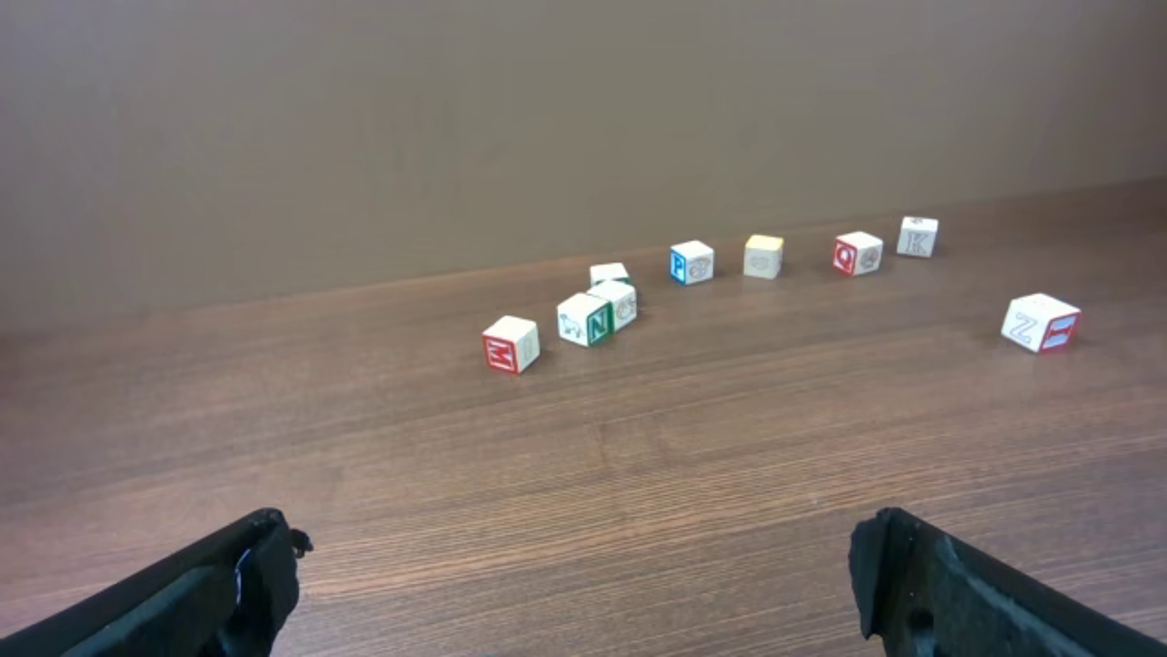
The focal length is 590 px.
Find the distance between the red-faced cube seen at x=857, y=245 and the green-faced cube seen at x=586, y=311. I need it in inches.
10
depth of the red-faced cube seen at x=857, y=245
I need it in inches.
21
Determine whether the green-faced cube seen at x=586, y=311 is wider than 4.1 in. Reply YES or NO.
NO
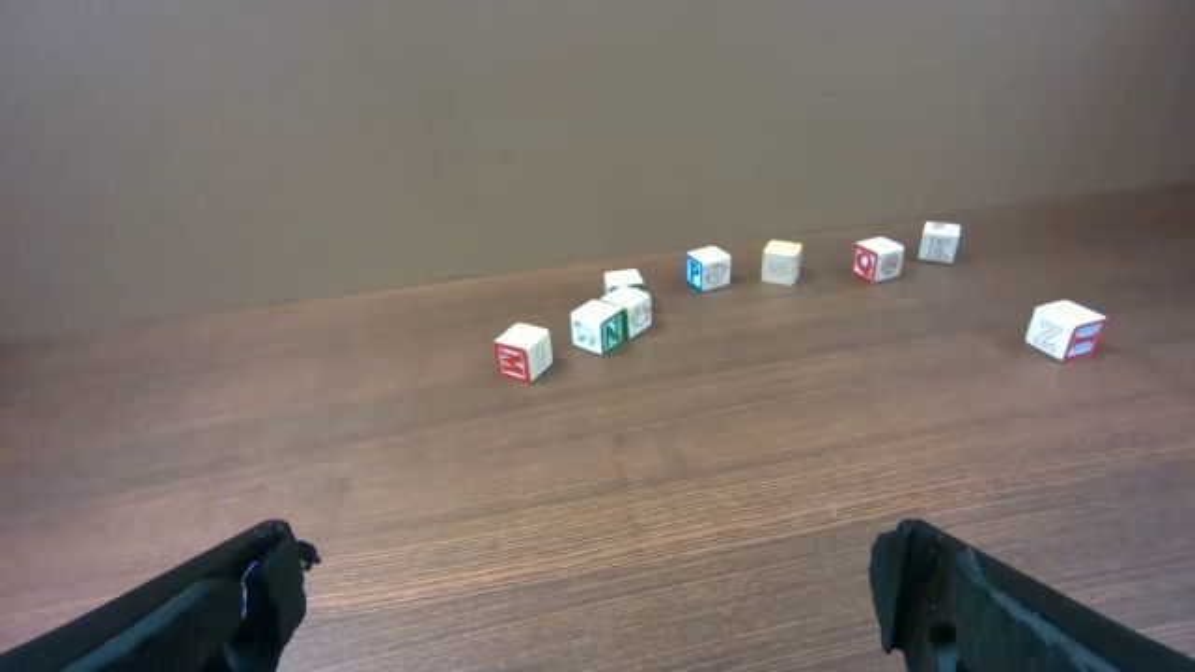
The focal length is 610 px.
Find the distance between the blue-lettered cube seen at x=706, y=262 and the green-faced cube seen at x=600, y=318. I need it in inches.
5
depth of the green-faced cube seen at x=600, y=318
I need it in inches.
18
